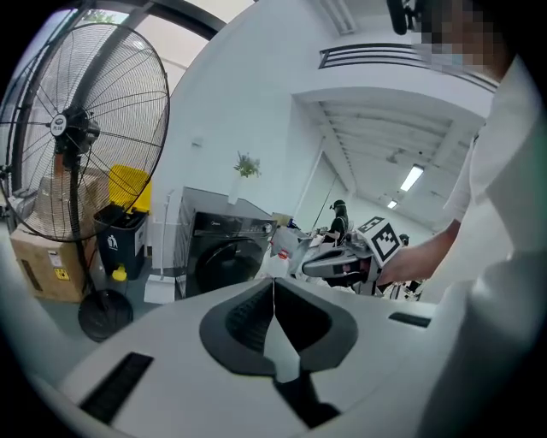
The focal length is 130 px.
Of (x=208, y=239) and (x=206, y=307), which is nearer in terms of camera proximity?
(x=206, y=307)

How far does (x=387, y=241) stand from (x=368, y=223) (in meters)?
0.057

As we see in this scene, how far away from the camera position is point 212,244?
648mm

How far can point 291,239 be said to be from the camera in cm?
202.5

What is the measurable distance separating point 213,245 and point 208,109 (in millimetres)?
1166

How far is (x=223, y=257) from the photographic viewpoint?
0.732m

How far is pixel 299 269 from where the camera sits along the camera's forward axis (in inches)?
96.94

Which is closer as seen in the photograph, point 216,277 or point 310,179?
point 216,277

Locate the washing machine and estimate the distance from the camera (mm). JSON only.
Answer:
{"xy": [226, 253], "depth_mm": 740}

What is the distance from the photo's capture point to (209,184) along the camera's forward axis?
3.924 ft

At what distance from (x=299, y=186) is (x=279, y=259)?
143.6 cm

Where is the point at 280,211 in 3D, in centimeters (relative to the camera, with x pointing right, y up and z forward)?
(13.6, 11.2, 220.1)

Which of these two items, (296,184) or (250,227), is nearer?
(250,227)

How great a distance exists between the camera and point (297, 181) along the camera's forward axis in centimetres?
218.3

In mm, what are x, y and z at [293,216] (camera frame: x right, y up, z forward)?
(414, 27, 2544)

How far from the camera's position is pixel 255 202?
5.639 feet

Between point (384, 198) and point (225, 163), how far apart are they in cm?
540.3

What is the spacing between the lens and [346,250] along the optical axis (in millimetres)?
243
